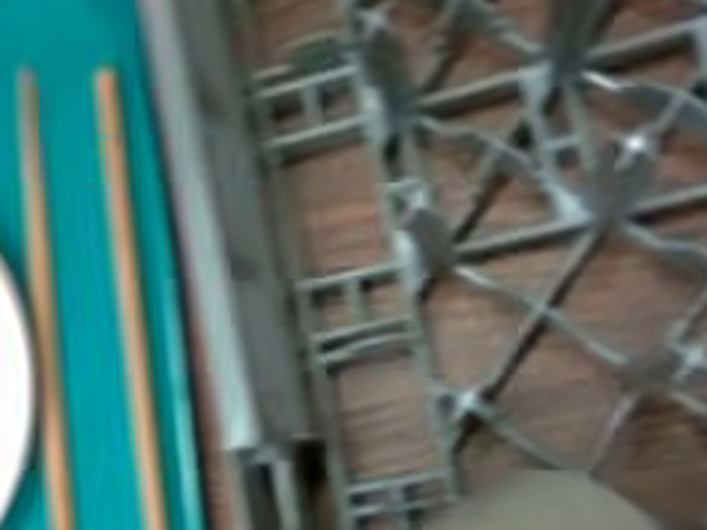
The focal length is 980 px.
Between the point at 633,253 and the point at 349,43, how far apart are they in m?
0.118

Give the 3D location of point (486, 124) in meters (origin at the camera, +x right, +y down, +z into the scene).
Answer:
(0.042, -0.047, 0.350)

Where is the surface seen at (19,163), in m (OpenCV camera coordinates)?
(-0.137, -0.043, 0.385)

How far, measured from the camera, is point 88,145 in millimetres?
382

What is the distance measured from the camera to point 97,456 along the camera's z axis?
0.361 meters

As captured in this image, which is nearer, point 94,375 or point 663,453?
point 663,453

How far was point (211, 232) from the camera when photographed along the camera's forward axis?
26.5cm

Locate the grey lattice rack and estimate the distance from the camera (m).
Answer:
(615, 157), 0.338 m

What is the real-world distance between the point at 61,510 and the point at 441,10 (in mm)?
227

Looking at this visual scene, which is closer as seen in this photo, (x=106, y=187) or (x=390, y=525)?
(x=390, y=525)

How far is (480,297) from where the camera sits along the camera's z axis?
0.346 metres

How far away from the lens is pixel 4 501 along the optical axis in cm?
34.9

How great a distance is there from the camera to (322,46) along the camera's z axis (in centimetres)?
35.0

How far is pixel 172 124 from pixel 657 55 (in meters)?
0.166

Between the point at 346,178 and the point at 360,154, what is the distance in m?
0.010

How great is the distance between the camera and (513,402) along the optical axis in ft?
1.121

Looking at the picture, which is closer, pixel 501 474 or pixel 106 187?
pixel 501 474

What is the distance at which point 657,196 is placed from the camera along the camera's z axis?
339 millimetres
